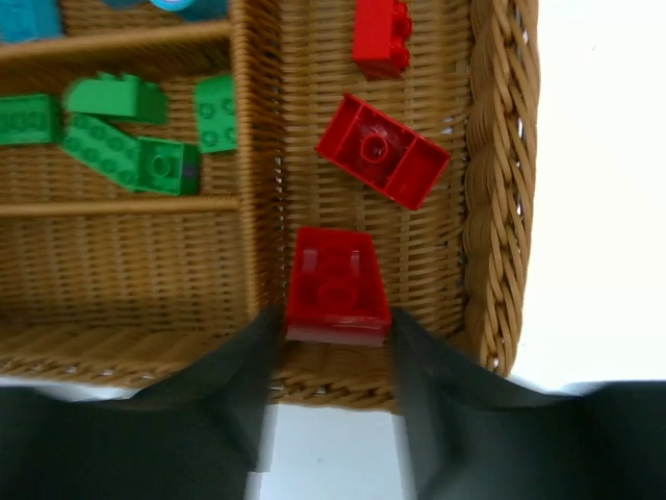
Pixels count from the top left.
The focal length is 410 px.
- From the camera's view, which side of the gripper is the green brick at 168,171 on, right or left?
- left
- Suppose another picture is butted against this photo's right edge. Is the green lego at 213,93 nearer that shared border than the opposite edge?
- no
